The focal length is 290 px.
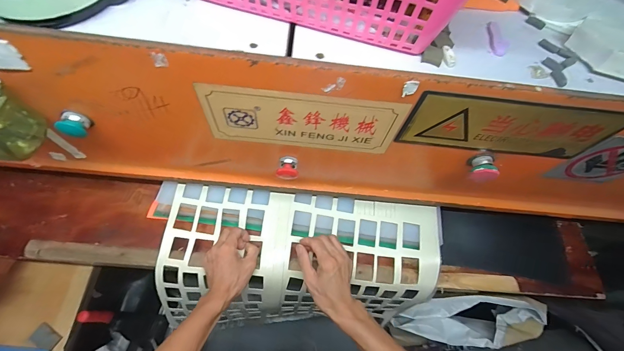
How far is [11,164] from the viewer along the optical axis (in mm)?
560

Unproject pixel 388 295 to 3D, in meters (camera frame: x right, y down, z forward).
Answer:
(0.159, 0.251, 0.604)

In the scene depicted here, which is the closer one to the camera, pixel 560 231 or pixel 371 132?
pixel 371 132

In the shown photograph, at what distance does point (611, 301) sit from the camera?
3.460ft

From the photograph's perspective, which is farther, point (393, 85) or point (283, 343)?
point (283, 343)

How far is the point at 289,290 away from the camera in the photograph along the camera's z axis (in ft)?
1.941

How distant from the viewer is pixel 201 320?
0.459m

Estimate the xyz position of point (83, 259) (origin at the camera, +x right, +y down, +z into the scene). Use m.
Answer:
(-0.442, 0.163, 0.560)

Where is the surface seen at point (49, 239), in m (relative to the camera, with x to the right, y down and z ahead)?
(-0.537, 0.131, 0.591)

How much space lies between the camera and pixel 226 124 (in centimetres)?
42.3

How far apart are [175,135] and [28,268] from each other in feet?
1.855

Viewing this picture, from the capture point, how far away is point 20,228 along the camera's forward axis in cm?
58.8

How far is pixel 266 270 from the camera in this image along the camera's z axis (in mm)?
563

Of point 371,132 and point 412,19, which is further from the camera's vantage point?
point 371,132

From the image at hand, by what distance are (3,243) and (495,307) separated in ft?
5.011

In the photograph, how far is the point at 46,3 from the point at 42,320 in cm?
77.7

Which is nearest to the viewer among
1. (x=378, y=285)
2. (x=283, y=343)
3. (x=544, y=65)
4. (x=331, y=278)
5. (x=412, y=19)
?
(x=412, y=19)

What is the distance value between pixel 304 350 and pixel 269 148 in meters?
1.031

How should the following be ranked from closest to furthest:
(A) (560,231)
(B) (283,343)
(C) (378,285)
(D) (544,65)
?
1. (D) (544,65)
2. (C) (378,285)
3. (A) (560,231)
4. (B) (283,343)

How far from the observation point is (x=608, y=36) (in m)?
0.346

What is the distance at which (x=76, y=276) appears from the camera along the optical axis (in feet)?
2.475

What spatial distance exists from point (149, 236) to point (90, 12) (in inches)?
16.79
